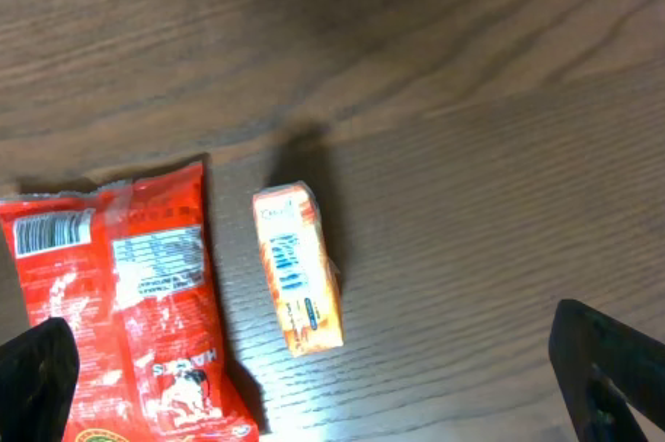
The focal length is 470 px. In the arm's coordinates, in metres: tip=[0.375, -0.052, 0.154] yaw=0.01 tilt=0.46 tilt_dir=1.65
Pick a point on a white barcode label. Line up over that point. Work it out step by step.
White barcode label: at (48, 231)
Going straight down, the gripper lands at: (311, 265)
Error right in the picture ≈ -0.132 m
Error up in the picture ≈ 0.011 m
Picture right, in the arm's axes = (cos(yaw), sin(yaw)) = (cos(0.01), sin(0.01)) = (1.000, 0.010)
Picture up, in the arm's axes = (-sin(yaw), cos(yaw)) = (-0.010, 1.000)
Move = error right × picture right + error up × picture up = -0.132 × (1.000, 0.010) + 0.011 × (-0.010, 1.000) = (-0.132, 0.010) m
Goal = tip + move = (0.375, -0.052) + (-0.132, 0.010) = (0.243, -0.042) m
Distance to move = √((-0.132)² + 0.010²) = 0.132 m
Lined up before moving (within 0.02 m)? 0.132 ≥ 0.02, so no
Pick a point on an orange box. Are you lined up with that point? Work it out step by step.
Orange box: at (294, 258)
Going straight down, the gripper lands at: (311, 265)
Error right in the picture ≈ -0.007 m
Error up in the picture ≈ 0.003 m
Picture right, in the arm's axes = (cos(yaw), sin(yaw)) = (cos(0.01), sin(0.01)) = (1.000, 0.010)
Picture up, in the arm's axes = (-sin(yaw), cos(yaw)) = (-0.010, 1.000)
Move = error right × picture right + error up × picture up = -0.007 × (1.000, 0.010) + 0.003 × (-0.010, 1.000) = (-0.007, 0.003) m
Goal = tip + move = (0.375, -0.052) + (-0.007, 0.003) = (0.368, -0.049) m
Distance to move = √((-0.007)² + 0.003²) = 0.008 m
Lined up (within 0.02 m)? 0.008 < 0.02, so yes
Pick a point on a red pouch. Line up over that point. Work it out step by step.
Red pouch: at (106, 246)
Going straight down, the gripper lands at: (311, 265)
Error right in the picture ≈ -0.101 m
Error up in the picture ≈ 0.005 m
Picture right, in the arm's axes = (cos(yaw), sin(yaw)) = (cos(0.01), sin(0.01)) = (1.000, 0.010)
Picture up, in the arm's axes = (-sin(yaw), cos(yaw)) = (-0.010, 1.000)
Move = error right × picture right + error up × picture up = -0.101 × (1.000, 0.010) + 0.005 × (-0.010, 1.000) = (-0.101, 0.004) m
Goal = tip + move = (0.375, -0.052) + (-0.101, 0.004) = (0.274, -0.048) m
Distance to move = √((-0.101)² + 0.004²) = 0.101 m
Lined up before moving (within 0.02 m)? 0.101 ≥ 0.02, so no
